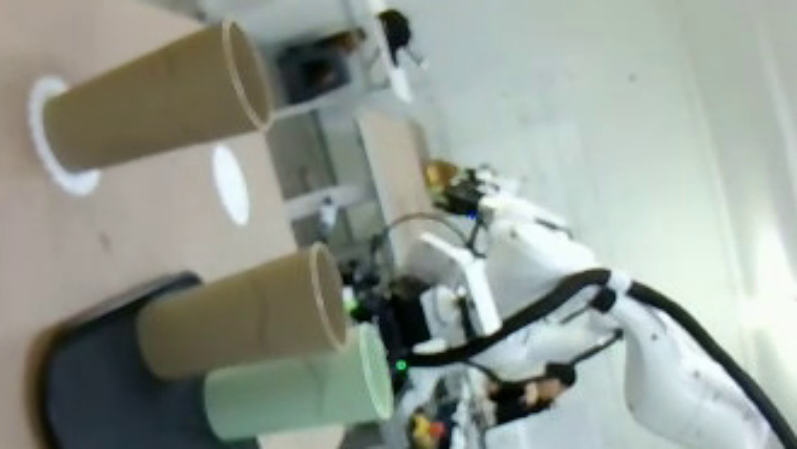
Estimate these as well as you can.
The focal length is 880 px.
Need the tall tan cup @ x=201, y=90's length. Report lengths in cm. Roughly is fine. 17 cm
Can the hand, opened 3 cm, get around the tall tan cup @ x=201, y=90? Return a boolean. false
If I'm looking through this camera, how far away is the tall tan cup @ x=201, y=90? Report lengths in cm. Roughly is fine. 59 cm
